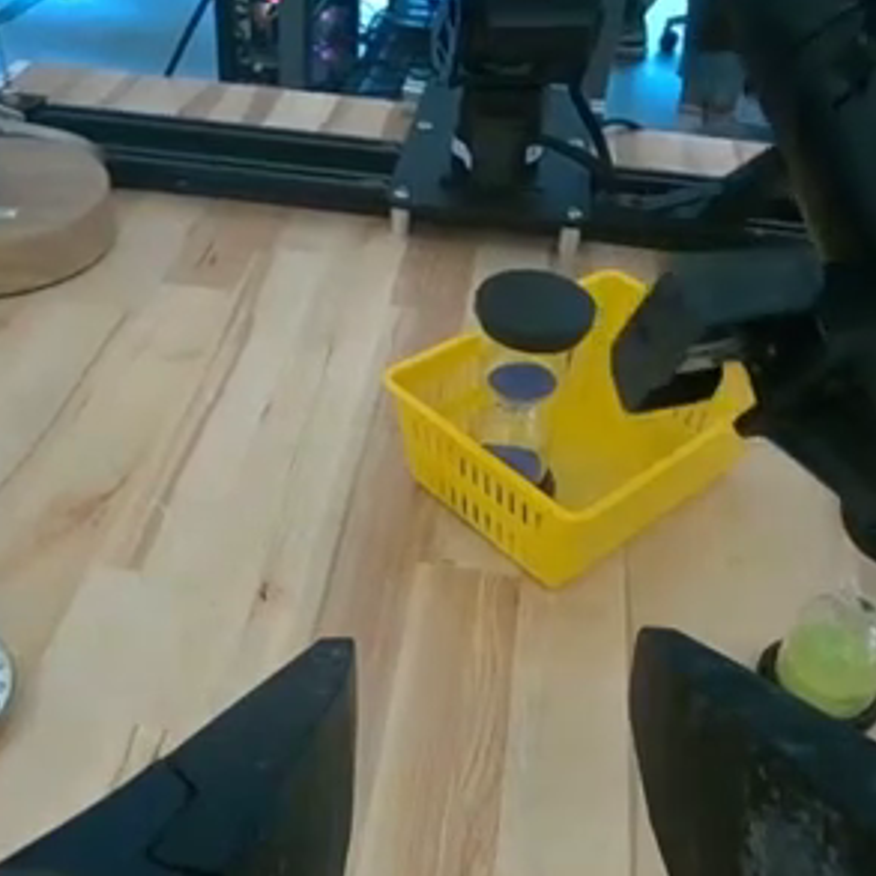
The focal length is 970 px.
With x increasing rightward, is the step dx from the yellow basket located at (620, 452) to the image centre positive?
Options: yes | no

no

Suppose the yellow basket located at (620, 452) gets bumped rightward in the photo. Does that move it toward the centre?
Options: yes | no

no

